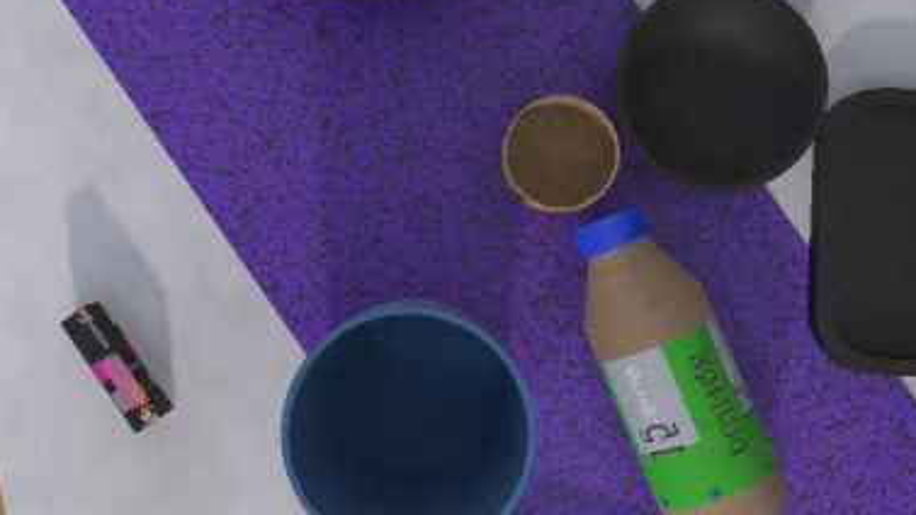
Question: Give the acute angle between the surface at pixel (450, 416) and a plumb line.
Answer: 90°

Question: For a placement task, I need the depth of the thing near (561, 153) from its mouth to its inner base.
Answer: 1.4 in

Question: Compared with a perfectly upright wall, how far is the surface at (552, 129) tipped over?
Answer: 90°

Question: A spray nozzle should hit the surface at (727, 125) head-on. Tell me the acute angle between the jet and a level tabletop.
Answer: 89°

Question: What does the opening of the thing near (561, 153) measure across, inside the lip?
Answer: 1.8 in

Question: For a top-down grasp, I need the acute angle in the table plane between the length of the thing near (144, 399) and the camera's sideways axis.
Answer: 55°

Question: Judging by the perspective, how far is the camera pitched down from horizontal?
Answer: 88°

